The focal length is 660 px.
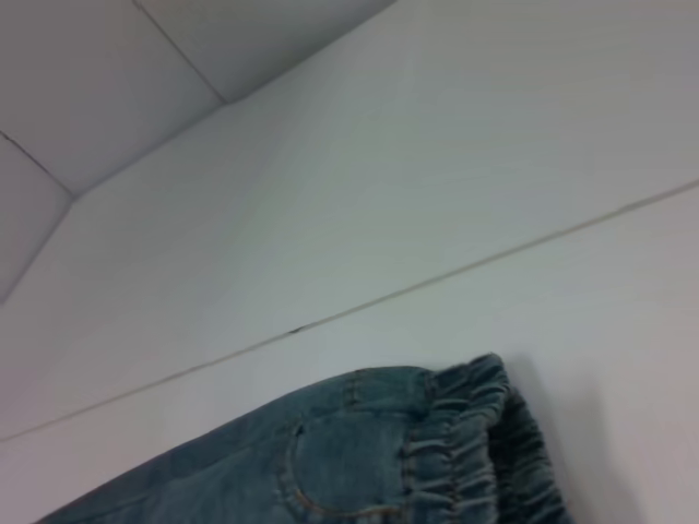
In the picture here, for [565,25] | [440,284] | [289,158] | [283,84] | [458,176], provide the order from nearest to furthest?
1. [440,284]
2. [458,176]
3. [565,25]
4. [289,158]
5. [283,84]

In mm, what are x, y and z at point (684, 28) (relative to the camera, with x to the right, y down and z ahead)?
(231, -165, 469)

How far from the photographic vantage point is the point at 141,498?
0.44 metres

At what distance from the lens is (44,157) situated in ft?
3.88

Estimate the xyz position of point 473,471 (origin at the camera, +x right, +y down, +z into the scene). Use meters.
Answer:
(0.047, 0.084, 0.268)

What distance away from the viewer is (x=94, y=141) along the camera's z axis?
114.4 cm

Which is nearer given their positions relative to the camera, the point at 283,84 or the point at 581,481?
the point at 581,481

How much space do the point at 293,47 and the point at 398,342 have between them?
66.8 cm

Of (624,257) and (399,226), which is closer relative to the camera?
(624,257)

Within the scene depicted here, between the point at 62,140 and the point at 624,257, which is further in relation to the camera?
the point at 62,140

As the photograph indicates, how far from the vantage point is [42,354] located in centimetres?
81.7

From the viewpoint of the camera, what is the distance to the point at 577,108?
1.575 ft

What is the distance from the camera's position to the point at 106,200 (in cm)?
111.5

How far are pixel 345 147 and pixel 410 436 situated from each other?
1.411 ft

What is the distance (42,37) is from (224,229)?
1.781 feet

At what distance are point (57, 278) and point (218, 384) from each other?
57.5 cm

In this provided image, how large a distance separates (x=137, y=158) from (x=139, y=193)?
16.1 cm

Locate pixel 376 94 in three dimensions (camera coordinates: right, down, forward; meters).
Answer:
(0.022, -0.184, 0.724)

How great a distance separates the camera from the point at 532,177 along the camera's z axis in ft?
1.50

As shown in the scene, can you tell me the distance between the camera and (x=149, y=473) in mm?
457

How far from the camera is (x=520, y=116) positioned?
0.52m

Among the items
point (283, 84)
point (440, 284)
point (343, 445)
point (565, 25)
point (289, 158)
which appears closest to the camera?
point (343, 445)

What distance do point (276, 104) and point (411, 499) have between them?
0.72 m
